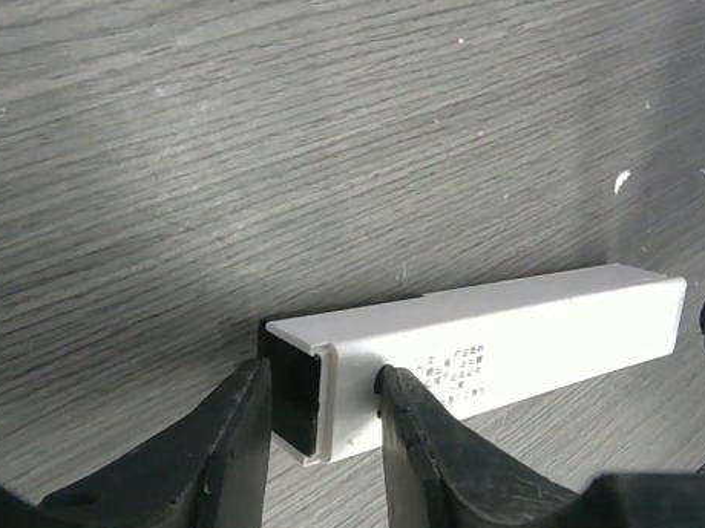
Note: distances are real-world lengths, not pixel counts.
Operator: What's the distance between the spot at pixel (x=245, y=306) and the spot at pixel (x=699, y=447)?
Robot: Close to 30 centimeters.
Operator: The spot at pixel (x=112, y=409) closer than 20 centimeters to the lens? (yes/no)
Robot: yes
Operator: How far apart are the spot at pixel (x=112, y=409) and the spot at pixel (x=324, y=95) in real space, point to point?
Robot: roughly 8 centimeters
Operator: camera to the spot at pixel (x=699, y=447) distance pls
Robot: Roughly 35 centimeters from the viewpoint.
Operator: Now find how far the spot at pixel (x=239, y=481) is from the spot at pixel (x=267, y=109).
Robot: Approximately 8 centimeters.
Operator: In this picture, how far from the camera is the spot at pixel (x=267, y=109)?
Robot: It's roughly 14 centimeters from the lens.
